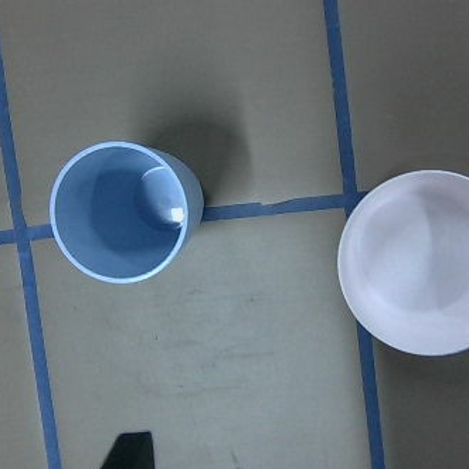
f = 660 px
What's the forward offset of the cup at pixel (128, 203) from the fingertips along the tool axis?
31 centimeters
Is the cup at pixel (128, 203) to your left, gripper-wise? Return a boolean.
True
